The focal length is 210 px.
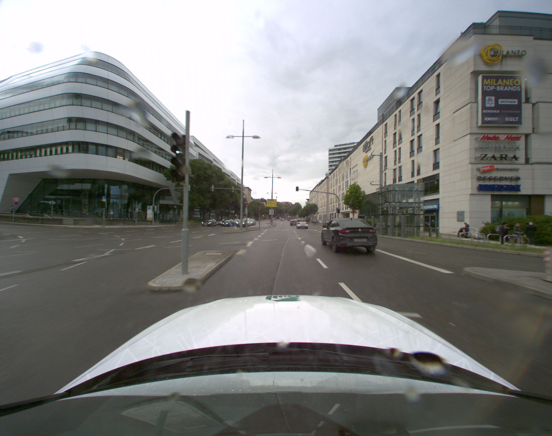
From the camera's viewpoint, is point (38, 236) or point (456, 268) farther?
point (38, 236)

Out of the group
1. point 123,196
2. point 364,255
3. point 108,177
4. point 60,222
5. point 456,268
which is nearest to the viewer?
point 456,268

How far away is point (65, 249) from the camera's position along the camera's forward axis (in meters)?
10.8

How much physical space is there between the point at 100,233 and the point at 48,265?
14.4m

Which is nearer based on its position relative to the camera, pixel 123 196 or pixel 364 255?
pixel 364 255

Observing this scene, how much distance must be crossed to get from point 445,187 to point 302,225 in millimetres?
18803

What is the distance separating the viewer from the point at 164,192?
5909 centimetres

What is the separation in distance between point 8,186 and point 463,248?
67182mm

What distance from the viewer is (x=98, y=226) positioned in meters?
26.7

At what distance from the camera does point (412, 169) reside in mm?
32215

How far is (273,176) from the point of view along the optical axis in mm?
53843

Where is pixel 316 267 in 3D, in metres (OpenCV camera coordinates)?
(1.18, 1.60, 6.63)

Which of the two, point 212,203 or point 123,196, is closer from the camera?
point 123,196

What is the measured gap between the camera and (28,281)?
5.52m

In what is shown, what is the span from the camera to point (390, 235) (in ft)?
54.6

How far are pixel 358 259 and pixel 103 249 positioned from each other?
42.0ft

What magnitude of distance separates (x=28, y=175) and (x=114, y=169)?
20.7m

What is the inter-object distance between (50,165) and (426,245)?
5265 centimetres

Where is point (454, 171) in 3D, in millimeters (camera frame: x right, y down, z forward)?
(20388, -5213, 24078)

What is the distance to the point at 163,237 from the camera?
1733 centimetres

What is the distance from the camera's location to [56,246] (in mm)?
11626

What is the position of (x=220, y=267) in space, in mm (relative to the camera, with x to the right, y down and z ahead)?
(-1920, 1620, 6713)

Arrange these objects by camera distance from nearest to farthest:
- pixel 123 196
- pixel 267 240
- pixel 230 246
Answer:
pixel 230 246
pixel 267 240
pixel 123 196
